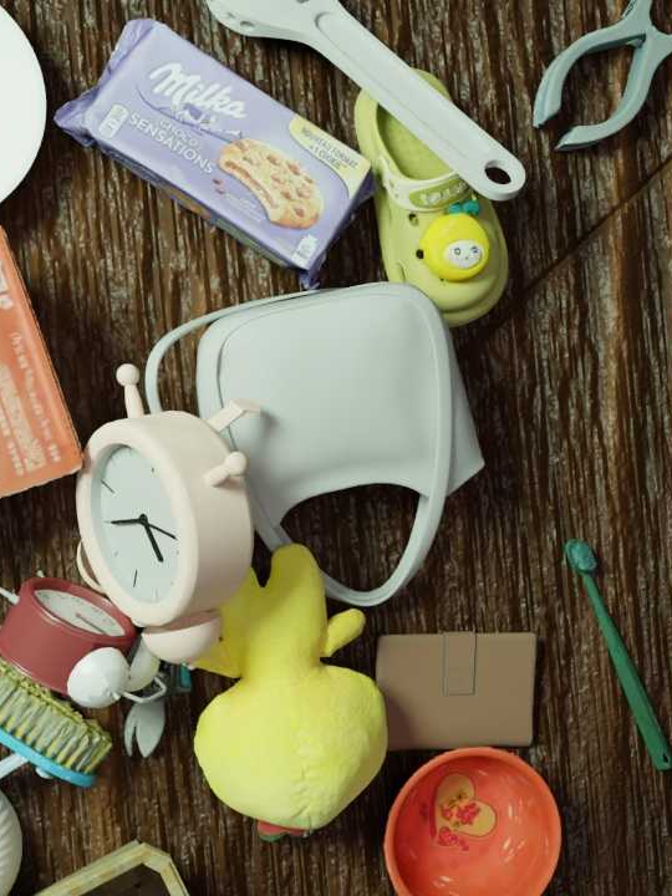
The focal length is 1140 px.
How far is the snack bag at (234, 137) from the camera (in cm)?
78.5
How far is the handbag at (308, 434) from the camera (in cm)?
79.6
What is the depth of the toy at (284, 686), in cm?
77.5
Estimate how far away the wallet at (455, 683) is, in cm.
83.8
